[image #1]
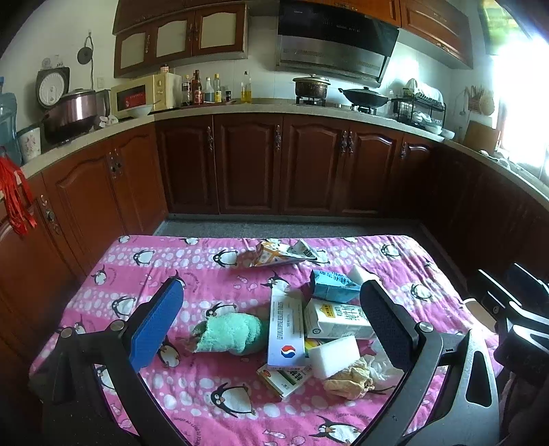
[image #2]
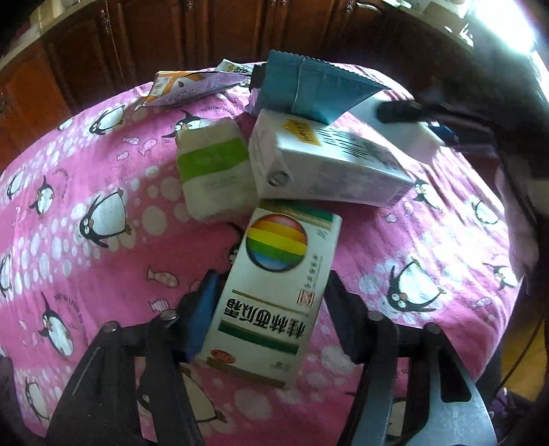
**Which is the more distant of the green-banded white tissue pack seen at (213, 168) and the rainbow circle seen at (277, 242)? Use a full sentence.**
For the green-banded white tissue pack seen at (213, 168) versus the rainbow circle seen at (277, 242), the deeper object is the green-banded white tissue pack.

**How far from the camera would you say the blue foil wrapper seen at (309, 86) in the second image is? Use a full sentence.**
In camera coordinates, the blue foil wrapper seen at (309, 86) in the second image has a depth of 9.7 cm.

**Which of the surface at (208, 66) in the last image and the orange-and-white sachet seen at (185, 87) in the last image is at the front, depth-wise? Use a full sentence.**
Of the surface at (208, 66) in the last image and the orange-and-white sachet seen at (185, 87) in the last image, the lower depth value goes to the orange-and-white sachet seen at (185, 87) in the last image.

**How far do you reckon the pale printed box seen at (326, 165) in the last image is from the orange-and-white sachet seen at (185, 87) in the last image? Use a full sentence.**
A straight line from the pale printed box seen at (326, 165) in the last image to the orange-and-white sachet seen at (185, 87) in the last image would be 15.0 cm long.

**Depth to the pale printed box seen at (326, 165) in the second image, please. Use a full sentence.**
By my estimate, the pale printed box seen at (326, 165) in the second image is 10.7 cm from the camera.

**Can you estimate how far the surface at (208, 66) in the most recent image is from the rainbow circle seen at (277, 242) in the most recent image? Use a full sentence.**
The distance from the rainbow circle seen at (277, 242) in the most recent image to the surface at (208, 66) in the most recent image is 119.6 cm.

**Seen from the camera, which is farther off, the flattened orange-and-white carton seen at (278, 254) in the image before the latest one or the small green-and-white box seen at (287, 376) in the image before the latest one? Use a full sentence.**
Ranking the flattened orange-and-white carton seen at (278, 254) in the image before the latest one and the small green-and-white box seen at (287, 376) in the image before the latest one by depth, the farther comes out as the flattened orange-and-white carton.

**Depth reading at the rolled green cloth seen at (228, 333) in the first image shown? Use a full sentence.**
The distance between the lens and the rolled green cloth seen at (228, 333) in the first image shown is 22.4 cm.

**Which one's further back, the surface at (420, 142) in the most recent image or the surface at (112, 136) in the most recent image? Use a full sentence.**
Of the surface at (420, 142) in the most recent image and the surface at (112, 136) in the most recent image, the more distant from the viewpoint is the surface at (112, 136) in the most recent image.

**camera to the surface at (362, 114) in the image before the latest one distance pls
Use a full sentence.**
The z-distance from the camera to the surface at (362, 114) in the image before the latest one is 104.6 cm.

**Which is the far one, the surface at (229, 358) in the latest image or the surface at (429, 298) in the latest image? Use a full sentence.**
Between the surface at (229, 358) in the latest image and the surface at (429, 298) in the latest image, the one lying at greater depth is the surface at (429, 298) in the latest image.

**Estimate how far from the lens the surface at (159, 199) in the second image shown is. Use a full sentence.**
The surface at (159, 199) in the second image shown sits 14.6 cm from the camera.

